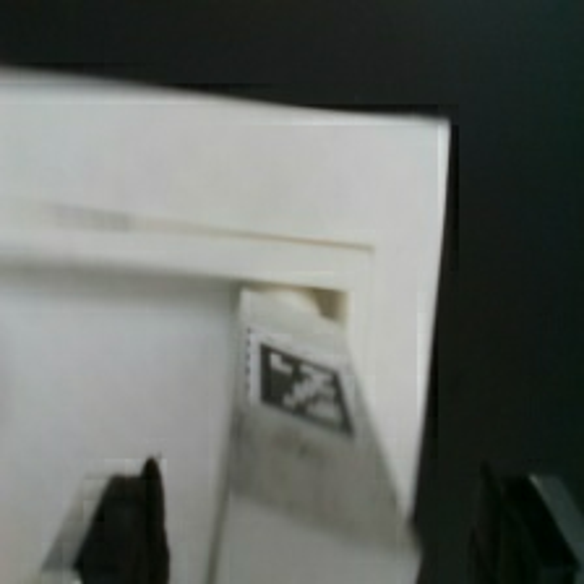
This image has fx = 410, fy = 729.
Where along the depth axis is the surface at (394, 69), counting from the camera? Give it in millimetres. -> 144 millimetres
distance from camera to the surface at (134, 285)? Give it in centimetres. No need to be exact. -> 14 centimetres
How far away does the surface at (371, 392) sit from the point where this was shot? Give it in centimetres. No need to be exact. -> 13 centimetres
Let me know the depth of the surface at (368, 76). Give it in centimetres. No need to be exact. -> 14 centimetres
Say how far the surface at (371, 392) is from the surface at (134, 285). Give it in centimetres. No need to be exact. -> 8 centimetres
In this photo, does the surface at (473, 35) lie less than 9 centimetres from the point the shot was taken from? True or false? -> false
